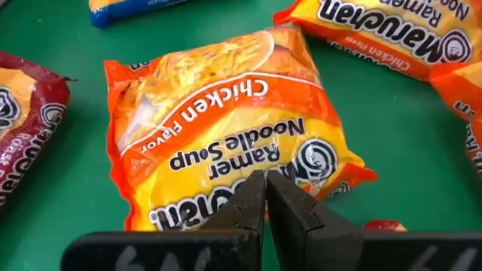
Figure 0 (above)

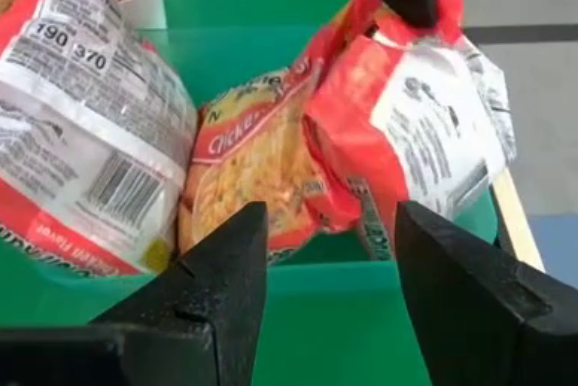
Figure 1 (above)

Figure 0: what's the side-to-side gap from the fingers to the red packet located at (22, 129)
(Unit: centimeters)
Left: 13.4 cm.
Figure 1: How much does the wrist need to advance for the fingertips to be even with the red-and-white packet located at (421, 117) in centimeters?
4.7 cm.
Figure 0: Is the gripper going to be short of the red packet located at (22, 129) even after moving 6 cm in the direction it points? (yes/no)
No.
